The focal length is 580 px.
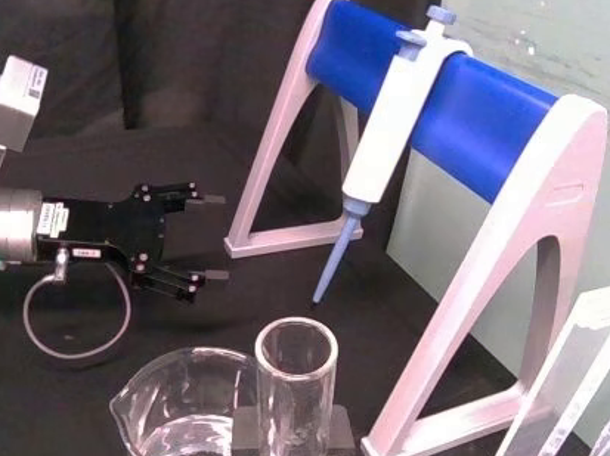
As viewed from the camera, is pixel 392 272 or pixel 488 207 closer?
pixel 392 272

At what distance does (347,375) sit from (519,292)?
0.489 m

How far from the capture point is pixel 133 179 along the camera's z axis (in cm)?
74.6

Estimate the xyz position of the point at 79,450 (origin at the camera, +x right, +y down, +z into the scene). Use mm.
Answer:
(-163, 162, 402)

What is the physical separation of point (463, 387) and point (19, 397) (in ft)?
1.216

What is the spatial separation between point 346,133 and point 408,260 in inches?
22.50

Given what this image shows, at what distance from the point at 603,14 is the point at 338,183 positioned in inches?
18.80

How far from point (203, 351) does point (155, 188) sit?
18.9cm

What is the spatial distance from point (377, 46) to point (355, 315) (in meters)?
0.259

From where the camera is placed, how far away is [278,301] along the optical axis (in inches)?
22.96

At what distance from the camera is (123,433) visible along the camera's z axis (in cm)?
28.5

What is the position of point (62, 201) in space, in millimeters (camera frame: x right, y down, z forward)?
(-192, -21, 445)

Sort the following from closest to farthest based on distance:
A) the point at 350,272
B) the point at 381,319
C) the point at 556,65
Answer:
the point at 381,319 → the point at 350,272 → the point at 556,65

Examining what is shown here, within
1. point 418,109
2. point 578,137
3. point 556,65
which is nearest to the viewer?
point 578,137

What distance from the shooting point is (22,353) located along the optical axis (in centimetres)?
46.7

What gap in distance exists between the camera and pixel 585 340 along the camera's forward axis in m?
0.339

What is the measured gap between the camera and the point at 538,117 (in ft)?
1.128

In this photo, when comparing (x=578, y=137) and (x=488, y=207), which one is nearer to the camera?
(x=578, y=137)

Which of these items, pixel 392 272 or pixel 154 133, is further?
pixel 154 133

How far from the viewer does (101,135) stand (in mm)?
837

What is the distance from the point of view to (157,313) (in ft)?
1.755

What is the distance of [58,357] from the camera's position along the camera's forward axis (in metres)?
0.433

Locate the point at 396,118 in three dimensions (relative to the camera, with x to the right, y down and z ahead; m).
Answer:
(0.062, -0.074, 0.406)
